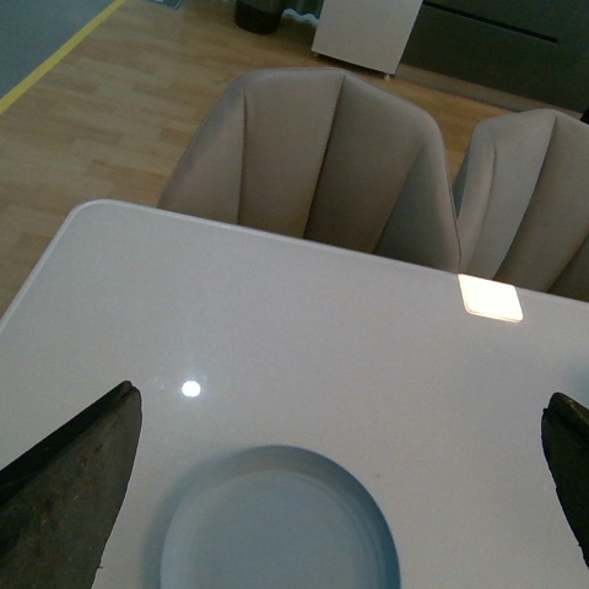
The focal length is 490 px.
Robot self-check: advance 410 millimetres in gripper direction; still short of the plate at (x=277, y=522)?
no
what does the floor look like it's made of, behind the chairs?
light wood or wood-look planks
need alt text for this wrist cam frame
A gripper reaches over a pale blue plate on a white table, with padded beige chairs on the far side.
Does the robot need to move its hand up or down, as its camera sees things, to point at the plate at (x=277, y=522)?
down
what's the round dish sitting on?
a glossy white table
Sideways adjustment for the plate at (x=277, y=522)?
left 24 millimetres
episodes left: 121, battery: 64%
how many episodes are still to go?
121 episodes
